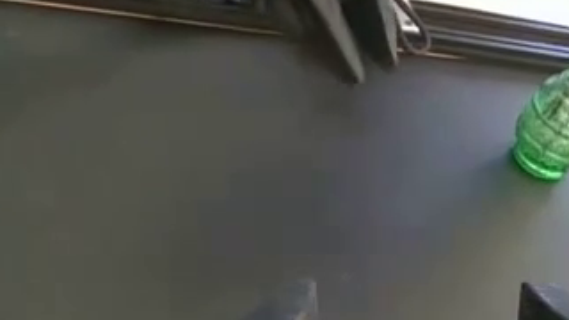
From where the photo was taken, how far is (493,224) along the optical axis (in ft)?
1.47

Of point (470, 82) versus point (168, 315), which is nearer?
point (168, 315)

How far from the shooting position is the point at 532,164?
0.49 metres

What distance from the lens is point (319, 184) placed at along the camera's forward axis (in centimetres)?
44.8

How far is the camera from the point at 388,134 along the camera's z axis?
19.94 inches

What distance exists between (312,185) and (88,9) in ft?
0.89

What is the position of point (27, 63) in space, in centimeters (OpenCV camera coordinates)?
(-19.7, -7.4, 49.6)

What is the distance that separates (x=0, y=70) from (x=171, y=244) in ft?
0.68

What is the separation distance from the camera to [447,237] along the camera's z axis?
429 mm

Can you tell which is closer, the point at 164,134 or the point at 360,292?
the point at 360,292

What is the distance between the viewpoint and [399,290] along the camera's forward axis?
0.39m

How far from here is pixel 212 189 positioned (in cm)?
42.9

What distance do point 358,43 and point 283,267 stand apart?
15.4 cm

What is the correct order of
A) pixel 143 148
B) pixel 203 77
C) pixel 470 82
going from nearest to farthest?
1. pixel 143 148
2. pixel 203 77
3. pixel 470 82

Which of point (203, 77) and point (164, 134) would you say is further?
point (203, 77)

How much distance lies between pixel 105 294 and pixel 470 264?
24.9 centimetres

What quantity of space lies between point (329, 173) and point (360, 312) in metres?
0.13

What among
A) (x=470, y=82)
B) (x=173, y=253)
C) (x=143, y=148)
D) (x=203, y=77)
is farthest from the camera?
(x=470, y=82)

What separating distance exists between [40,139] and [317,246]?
20.8 centimetres

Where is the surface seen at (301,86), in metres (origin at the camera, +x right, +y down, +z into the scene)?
(0.018, -0.066, 0.534)

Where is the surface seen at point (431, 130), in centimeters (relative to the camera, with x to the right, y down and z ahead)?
(13.5, -2.7, 51.8)

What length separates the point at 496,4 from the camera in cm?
69.9

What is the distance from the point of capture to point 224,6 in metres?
0.57
